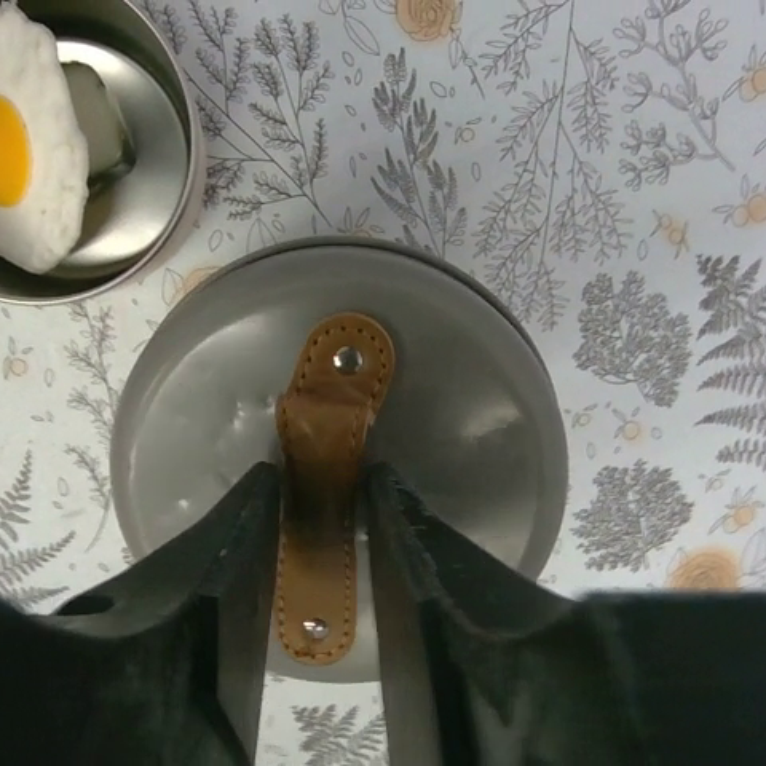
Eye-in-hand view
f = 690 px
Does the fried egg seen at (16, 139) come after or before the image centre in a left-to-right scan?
before
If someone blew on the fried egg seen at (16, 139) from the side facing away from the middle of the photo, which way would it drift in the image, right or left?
right
